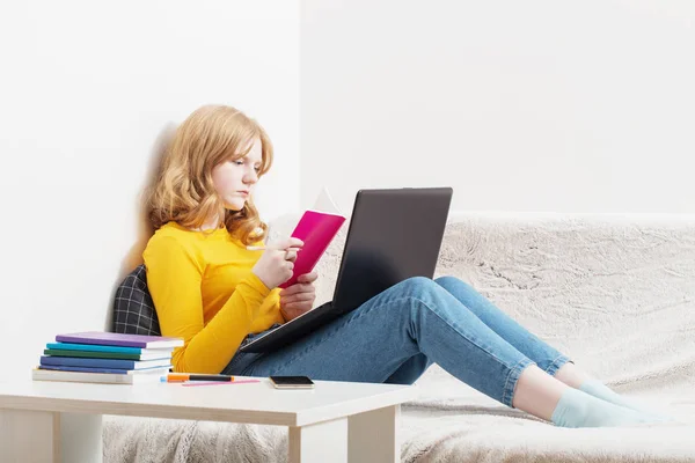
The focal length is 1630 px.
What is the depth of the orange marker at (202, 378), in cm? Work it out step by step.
Edge pixels: (161, 377), (234, 377)
True size across the view ≈ 15.1 cm
Size in pixels = 234 - 161 = 73 px
Depth = focal length × true size / size in pixels = 1630 × 15.1 / 73 = 337.2 cm
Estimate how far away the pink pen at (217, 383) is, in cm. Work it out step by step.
Edge pixels: (182, 384), (260, 380)
True size across the view ≈ 16.1 cm
Size in pixels = √((260 - 182)² + (384 - 380)²) = 78 px
Depth = focal length × true size / size in pixels = 1630 × 16.1 / 78 = 336.4 cm
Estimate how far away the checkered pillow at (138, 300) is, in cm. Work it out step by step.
Edge pixels: (142, 264), (142, 335)
True size across the view ≈ 17.8 cm
Size in pixels = 335 - 264 = 71 px
Depth = focal length × true size / size in pixels = 1630 × 17.8 / 71 = 408.6 cm
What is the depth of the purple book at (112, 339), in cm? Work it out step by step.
Edge pixels: (56, 336), (184, 344)
True size across the view ≈ 26.5 cm
Size in pixels = √((184 - 56)² + (344 - 336)²) = 128 px
Depth = focal length × true size / size in pixels = 1630 × 26.5 / 128 = 337.5 cm
